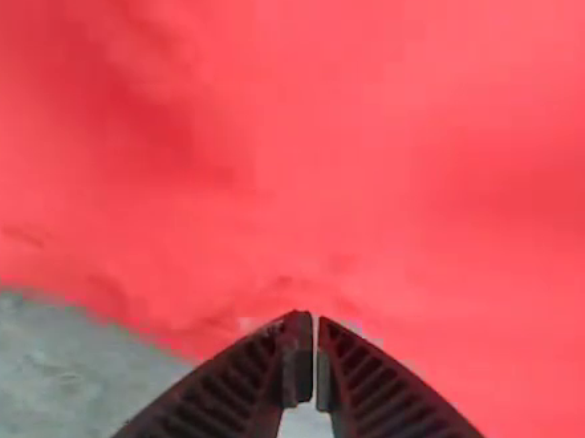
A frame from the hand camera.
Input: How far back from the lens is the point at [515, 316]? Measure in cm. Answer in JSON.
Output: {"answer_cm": 18.8}
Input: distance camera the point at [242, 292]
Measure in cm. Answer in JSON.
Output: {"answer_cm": 19.6}
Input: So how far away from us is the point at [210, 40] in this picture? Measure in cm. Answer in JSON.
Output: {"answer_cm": 16.5}
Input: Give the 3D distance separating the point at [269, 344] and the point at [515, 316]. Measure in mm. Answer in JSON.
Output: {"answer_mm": 102}
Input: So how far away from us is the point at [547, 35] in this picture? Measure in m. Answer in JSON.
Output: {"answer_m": 0.153}
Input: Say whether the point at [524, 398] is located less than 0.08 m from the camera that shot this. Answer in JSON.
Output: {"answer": false}
